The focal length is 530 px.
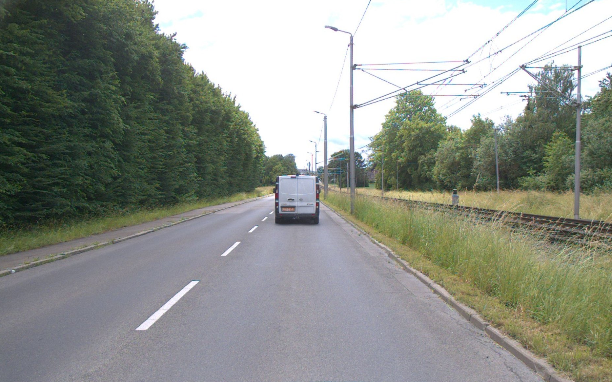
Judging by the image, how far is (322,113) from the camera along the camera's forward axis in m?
56.8

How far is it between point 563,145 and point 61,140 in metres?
43.8

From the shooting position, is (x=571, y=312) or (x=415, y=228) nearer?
(x=571, y=312)

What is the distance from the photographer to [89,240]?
1669cm

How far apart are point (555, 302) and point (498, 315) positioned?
23.5 inches

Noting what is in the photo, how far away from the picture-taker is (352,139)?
86.8ft

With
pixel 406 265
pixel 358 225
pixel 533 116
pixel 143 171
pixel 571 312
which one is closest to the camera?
pixel 571 312

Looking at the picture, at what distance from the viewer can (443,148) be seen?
242ft

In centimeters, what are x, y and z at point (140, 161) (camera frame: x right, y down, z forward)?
(-884, -151, 2837)

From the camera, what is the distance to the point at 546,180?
49.7 m

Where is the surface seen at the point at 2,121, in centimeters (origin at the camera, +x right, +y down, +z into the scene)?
(-896, -197, 1570)

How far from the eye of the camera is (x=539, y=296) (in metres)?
6.09

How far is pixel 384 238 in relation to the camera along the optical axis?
14667 millimetres

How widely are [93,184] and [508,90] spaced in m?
20.3

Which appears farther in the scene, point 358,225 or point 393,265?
point 358,225

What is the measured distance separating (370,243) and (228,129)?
46148mm

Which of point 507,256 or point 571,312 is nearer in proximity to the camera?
point 571,312

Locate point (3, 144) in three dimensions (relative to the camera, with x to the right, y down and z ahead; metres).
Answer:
(-9.08, -1.33, 15.98)

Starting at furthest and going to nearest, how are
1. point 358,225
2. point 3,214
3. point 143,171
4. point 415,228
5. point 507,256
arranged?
point 143,171, point 358,225, point 3,214, point 415,228, point 507,256

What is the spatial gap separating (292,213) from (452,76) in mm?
12052

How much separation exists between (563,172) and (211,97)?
33.0 meters

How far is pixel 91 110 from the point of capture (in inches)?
883

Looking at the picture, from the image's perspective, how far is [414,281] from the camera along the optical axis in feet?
28.7
